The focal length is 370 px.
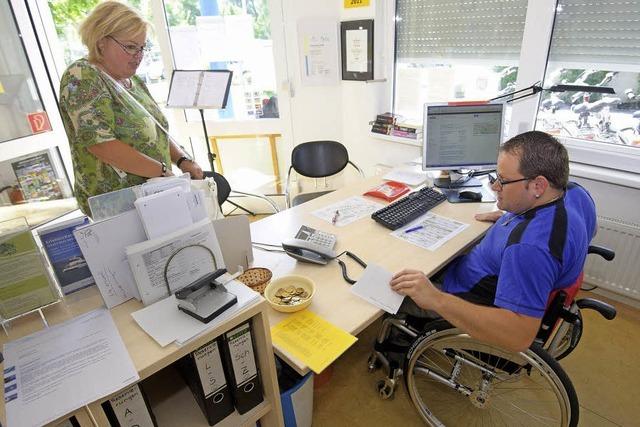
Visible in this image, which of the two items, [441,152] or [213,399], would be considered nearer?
[213,399]

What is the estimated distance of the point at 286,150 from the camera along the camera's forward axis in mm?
3342

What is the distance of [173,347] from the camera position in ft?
2.60

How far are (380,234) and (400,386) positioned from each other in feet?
2.47

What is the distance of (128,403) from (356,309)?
641mm

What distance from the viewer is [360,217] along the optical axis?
173 cm

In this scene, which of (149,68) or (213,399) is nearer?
(213,399)

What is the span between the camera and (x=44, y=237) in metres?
0.90

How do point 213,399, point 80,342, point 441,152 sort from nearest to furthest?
point 80,342 → point 213,399 → point 441,152

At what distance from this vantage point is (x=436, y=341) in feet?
4.06

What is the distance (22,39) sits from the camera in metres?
2.62

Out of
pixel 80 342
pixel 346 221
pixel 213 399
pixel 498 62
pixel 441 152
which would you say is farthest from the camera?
pixel 498 62

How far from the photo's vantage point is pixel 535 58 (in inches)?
86.3

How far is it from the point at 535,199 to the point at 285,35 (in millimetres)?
2450

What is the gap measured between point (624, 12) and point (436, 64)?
1083 millimetres

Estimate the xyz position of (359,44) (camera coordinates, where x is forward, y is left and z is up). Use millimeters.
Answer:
(2848, -305, 1305)

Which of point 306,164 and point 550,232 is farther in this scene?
point 306,164

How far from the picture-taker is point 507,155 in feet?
4.04

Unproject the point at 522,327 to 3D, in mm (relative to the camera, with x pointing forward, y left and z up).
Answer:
(1022, -561, -316)

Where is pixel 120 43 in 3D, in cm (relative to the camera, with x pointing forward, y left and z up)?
(152, 82, 70)

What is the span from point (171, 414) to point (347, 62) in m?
2.68

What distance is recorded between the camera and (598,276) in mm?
2154

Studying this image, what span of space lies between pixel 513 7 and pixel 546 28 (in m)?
0.26
